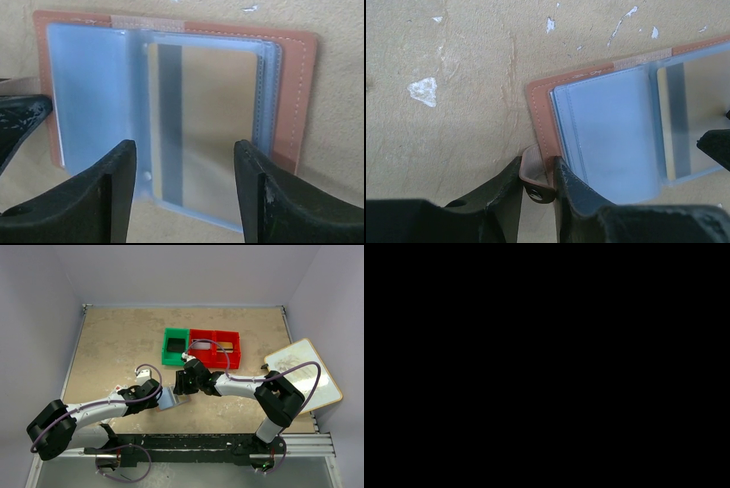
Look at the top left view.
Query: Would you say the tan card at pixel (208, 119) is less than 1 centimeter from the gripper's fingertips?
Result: Nope.
